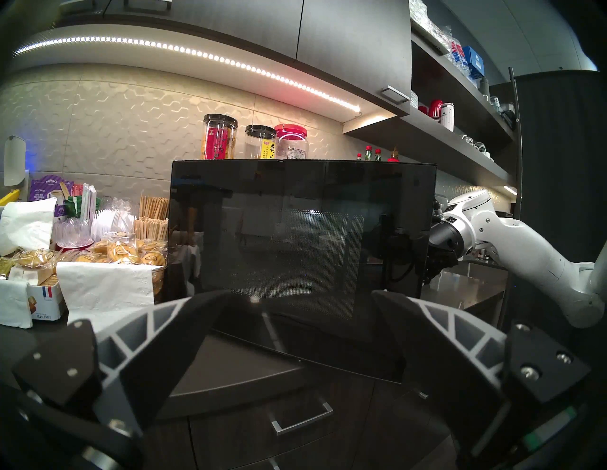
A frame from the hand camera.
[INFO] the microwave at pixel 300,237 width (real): 0.30 m
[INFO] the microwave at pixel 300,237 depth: 0.34 m
